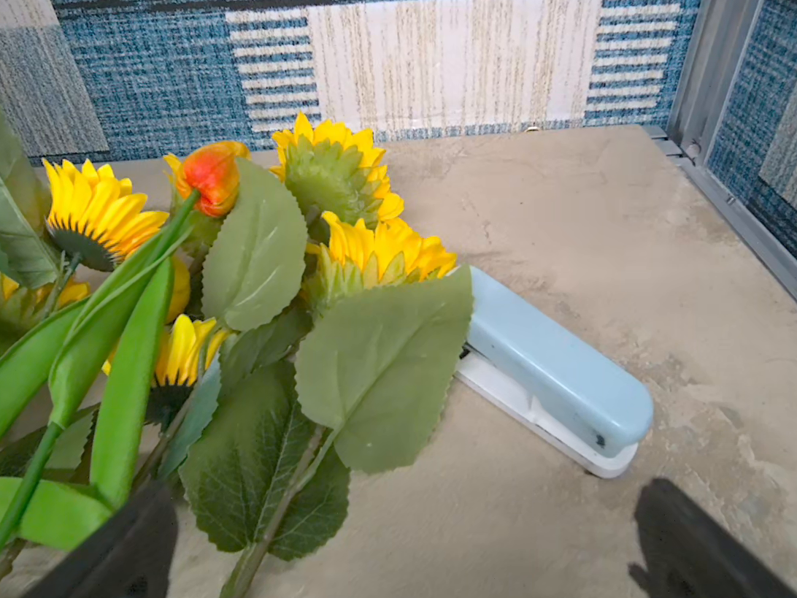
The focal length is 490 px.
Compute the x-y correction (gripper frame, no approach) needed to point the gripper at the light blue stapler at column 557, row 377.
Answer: Right: 6.2cm, down: 5.6cm
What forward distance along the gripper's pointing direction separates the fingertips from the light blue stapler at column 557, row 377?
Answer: Around 10.1cm
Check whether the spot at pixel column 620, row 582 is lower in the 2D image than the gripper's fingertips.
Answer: Yes
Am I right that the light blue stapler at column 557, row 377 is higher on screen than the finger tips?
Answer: Yes
